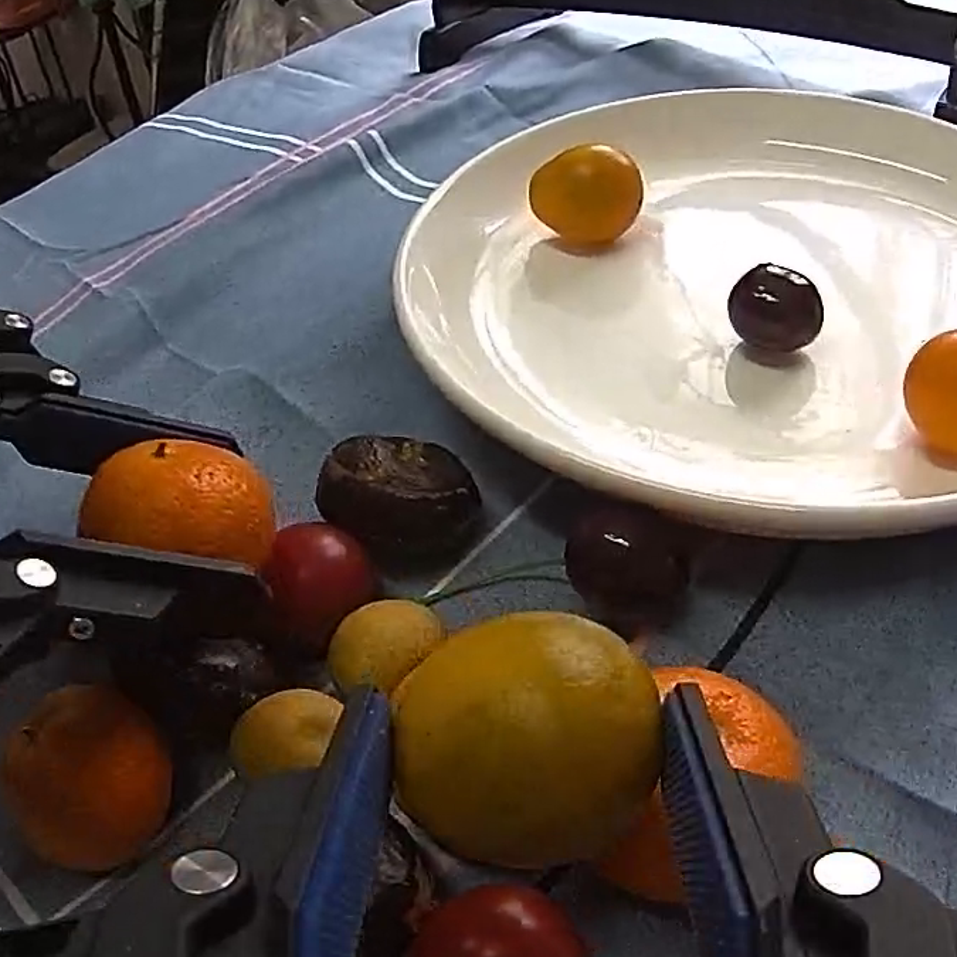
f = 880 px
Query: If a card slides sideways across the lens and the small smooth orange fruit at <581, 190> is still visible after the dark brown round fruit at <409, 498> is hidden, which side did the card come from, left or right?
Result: left
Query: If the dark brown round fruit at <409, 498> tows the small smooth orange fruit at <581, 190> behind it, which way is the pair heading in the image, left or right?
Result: left
